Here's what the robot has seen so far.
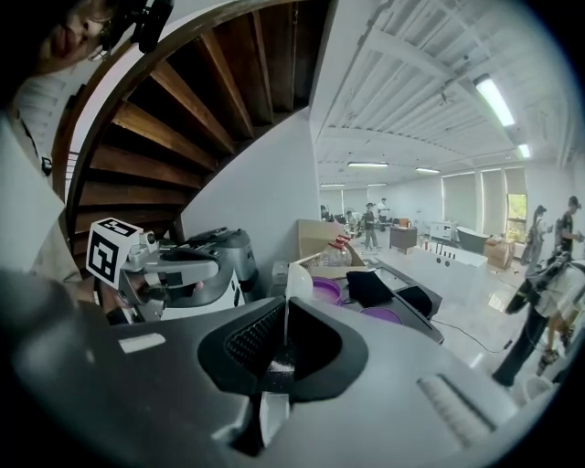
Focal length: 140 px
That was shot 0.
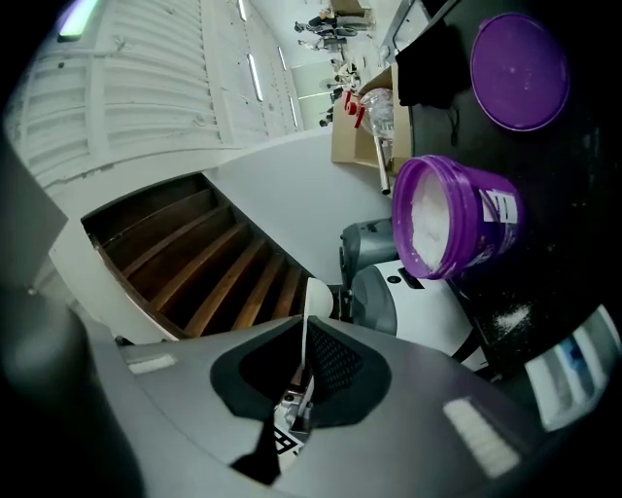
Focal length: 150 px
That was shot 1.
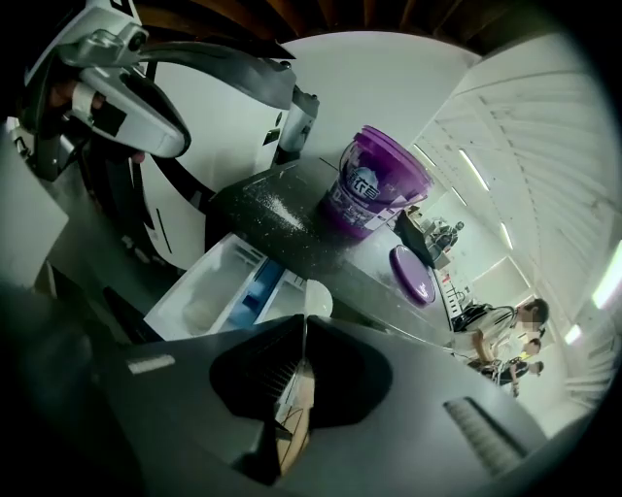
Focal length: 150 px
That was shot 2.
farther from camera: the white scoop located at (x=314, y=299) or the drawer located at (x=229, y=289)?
drawer
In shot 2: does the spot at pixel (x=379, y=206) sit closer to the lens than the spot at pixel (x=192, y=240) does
Yes.
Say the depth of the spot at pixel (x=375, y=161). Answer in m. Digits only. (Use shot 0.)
3.15
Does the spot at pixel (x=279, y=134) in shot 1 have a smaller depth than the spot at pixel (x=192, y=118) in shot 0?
No.
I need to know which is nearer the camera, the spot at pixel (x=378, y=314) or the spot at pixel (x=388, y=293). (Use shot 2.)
spot at pixel (x=378, y=314)
